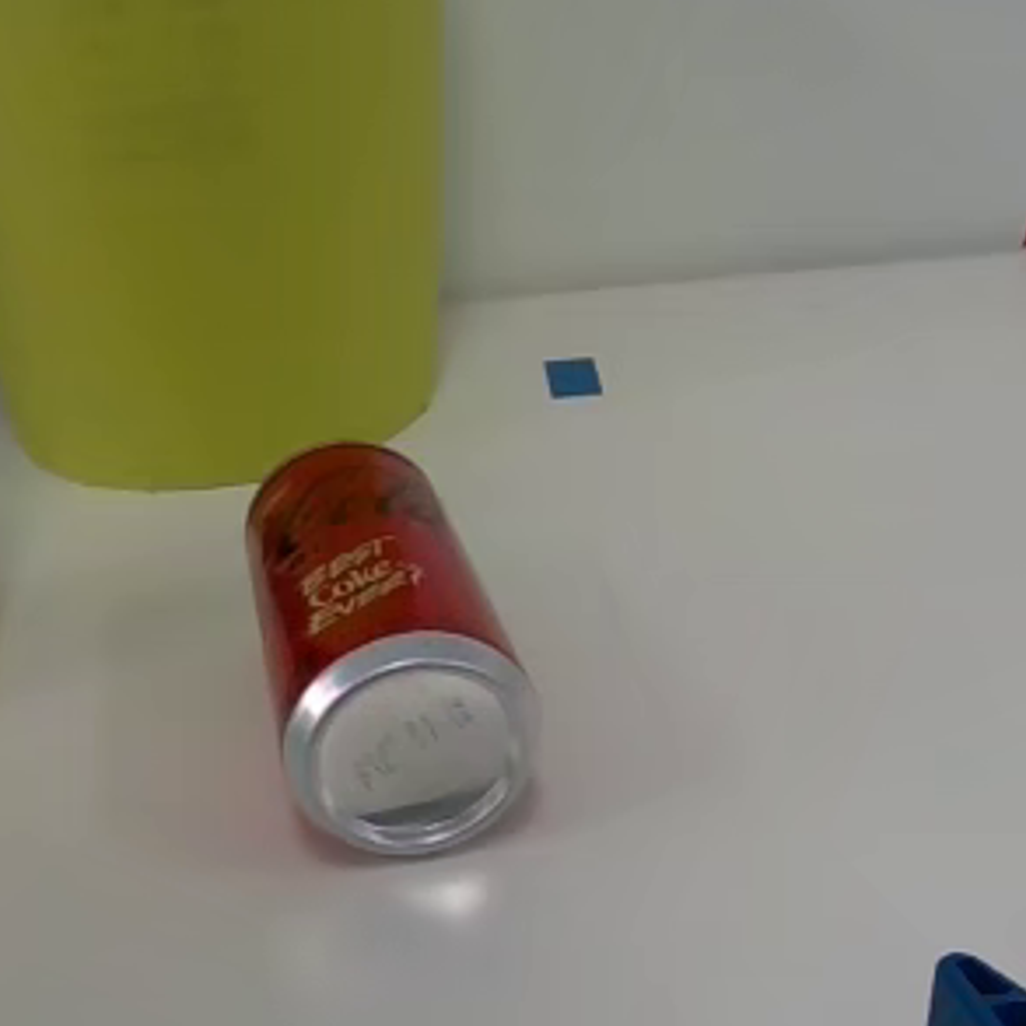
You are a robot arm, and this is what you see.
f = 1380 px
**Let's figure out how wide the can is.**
49 millimetres

